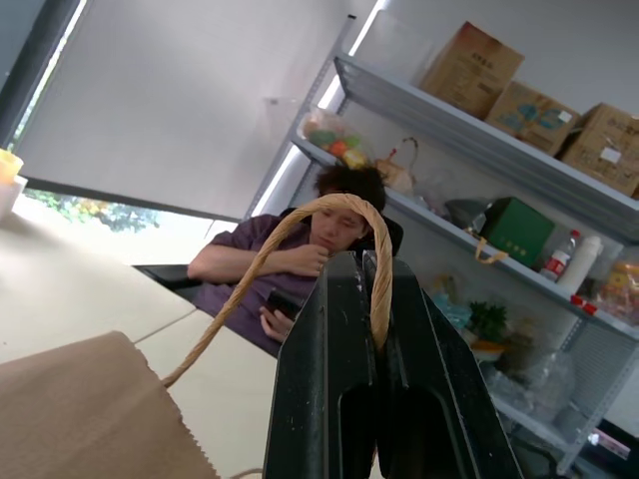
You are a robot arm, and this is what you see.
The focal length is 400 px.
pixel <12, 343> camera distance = 36 centimeters
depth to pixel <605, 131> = 137 centimeters
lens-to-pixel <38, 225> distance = 61 centimeters
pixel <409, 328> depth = 6 centimeters
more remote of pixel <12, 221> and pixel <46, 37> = Pixel <46, 37>
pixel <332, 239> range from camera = 109 centimeters
